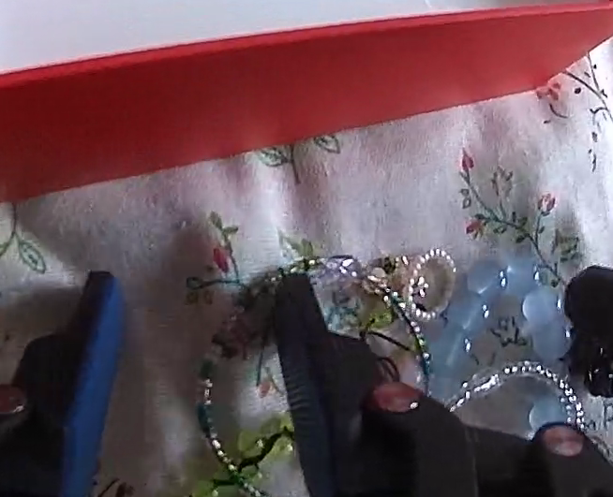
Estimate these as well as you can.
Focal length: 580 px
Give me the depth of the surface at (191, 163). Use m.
0.130

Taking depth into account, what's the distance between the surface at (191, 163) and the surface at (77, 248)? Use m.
0.033

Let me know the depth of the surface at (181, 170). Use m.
0.129

